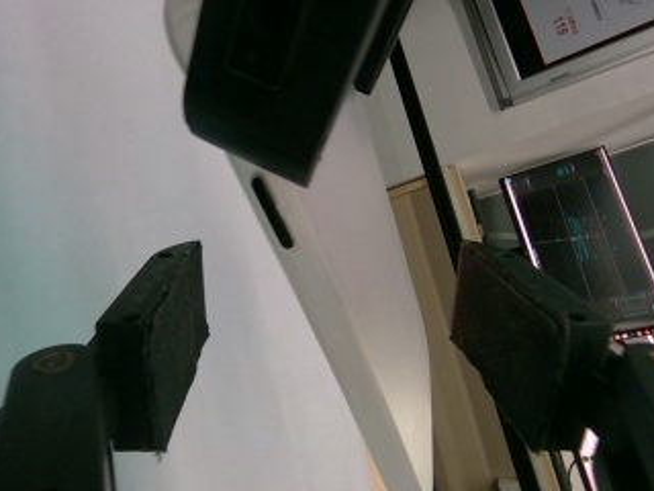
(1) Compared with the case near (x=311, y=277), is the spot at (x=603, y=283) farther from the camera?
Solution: Yes.
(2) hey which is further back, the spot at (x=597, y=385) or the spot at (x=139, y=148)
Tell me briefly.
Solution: The spot at (x=139, y=148) is the farther one.
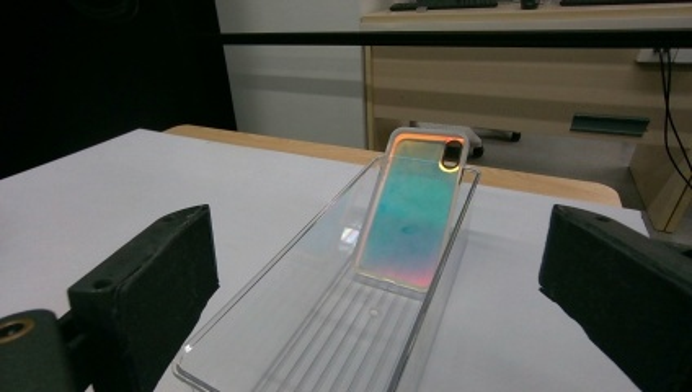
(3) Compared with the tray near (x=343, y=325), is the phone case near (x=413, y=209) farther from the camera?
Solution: Yes.
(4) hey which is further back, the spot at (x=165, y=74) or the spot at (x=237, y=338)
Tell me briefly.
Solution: The spot at (x=165, y=74) is the farther one.
